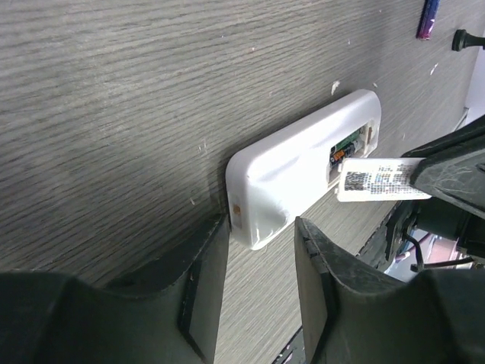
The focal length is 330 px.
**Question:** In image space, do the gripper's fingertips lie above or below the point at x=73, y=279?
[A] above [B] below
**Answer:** [A]

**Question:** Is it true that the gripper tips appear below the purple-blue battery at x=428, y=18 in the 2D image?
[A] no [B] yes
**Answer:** [B]

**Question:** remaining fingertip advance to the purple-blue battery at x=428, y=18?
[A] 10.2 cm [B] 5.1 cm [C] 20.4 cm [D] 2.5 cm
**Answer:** [C]

